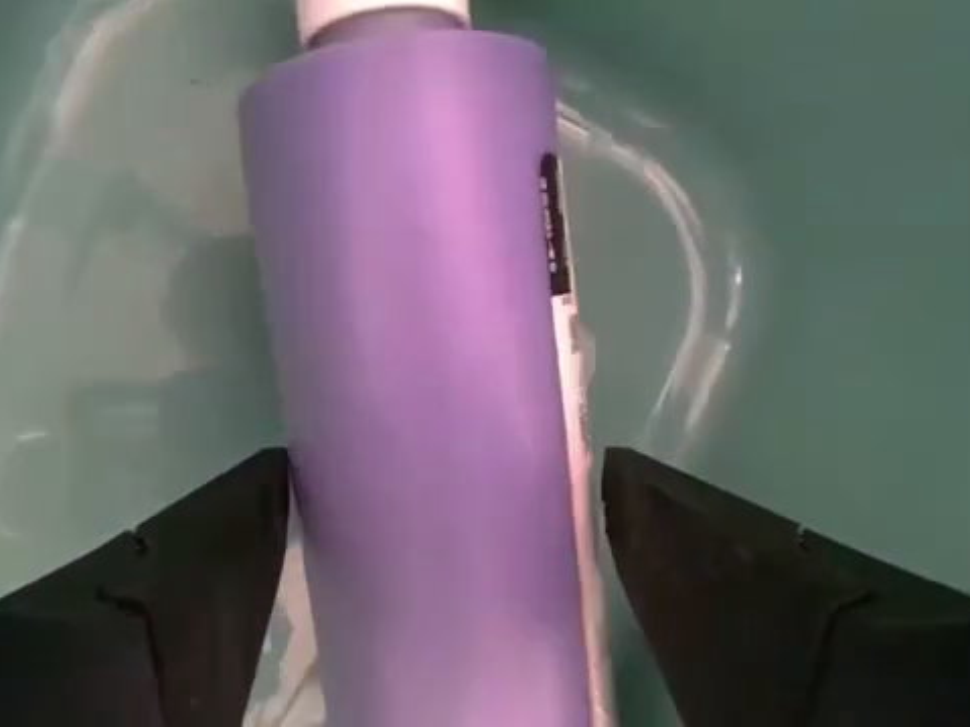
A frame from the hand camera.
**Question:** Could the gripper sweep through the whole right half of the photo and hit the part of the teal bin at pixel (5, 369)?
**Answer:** no

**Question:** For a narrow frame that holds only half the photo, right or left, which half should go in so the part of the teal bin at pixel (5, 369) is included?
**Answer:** left

